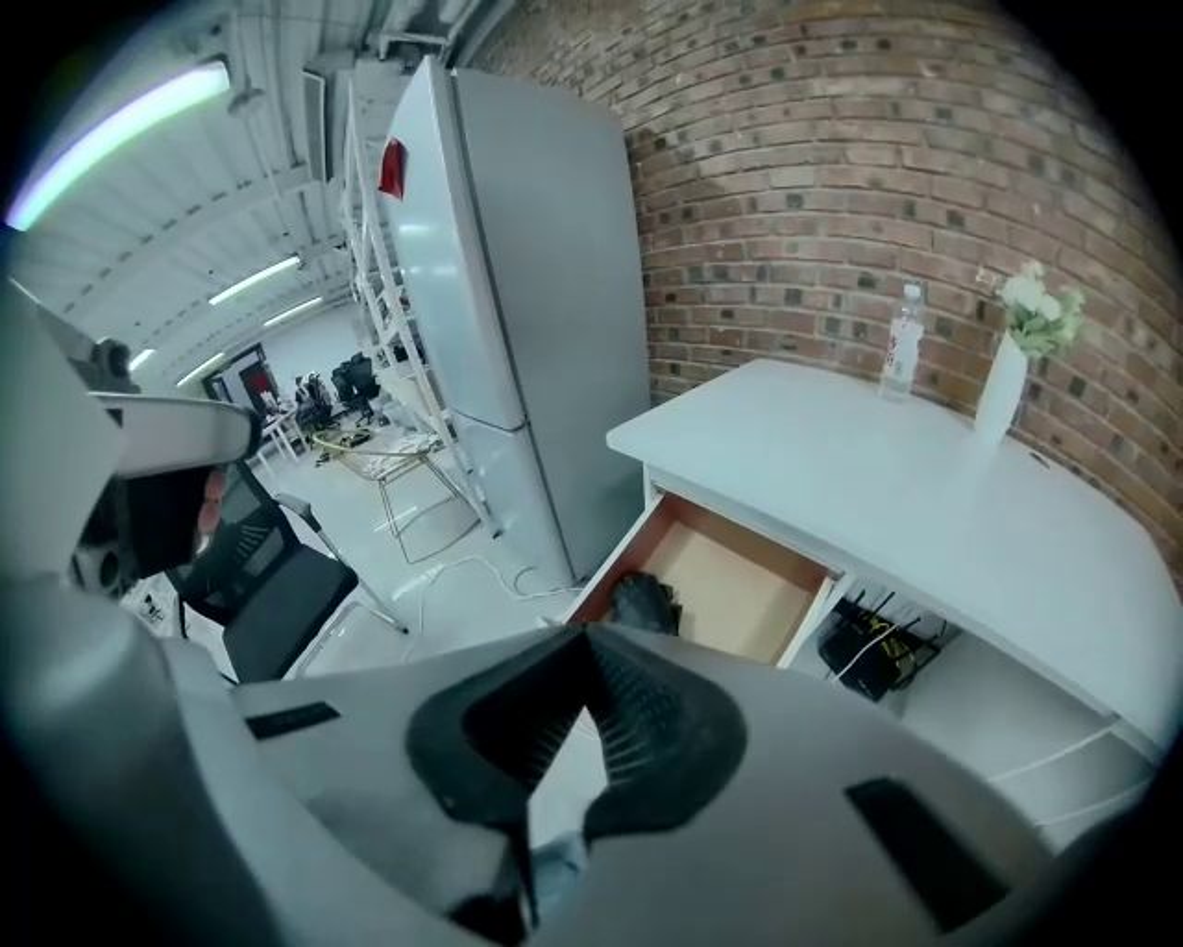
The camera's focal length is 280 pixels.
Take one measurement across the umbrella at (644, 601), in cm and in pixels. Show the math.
True size ≈ 11.0 cm
Opposite edges: (613, 594), (680, 609)
Apparent size = √((680 − 613)² + (609 − 594)²) = 69 px
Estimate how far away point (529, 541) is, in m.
0.976
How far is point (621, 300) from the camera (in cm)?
69.9
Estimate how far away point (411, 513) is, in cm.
154.4
